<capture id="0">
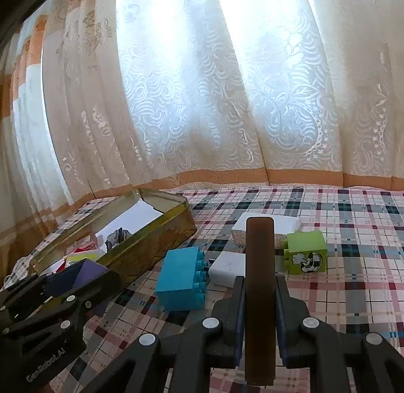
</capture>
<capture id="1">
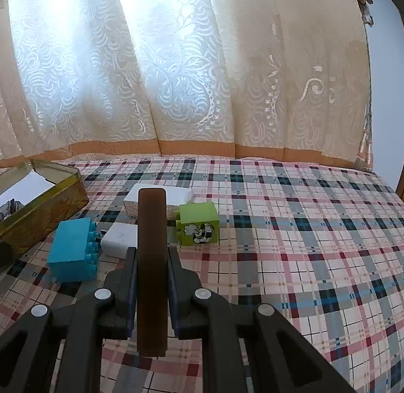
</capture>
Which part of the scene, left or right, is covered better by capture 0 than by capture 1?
Left.
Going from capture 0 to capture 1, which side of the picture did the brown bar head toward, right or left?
Left.
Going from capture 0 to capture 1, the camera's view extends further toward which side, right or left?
Right.
